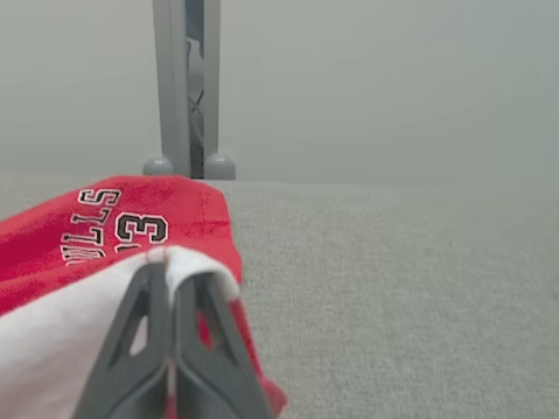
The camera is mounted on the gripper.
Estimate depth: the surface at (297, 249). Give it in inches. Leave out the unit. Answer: 13.5
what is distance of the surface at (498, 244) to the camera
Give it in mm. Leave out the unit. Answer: 371
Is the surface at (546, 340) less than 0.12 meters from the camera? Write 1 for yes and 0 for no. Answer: 0
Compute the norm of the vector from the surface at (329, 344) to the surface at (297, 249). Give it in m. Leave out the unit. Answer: 0.080
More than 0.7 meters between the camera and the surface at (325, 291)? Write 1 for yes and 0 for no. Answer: 0
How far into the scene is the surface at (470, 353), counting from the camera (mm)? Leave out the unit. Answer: 282
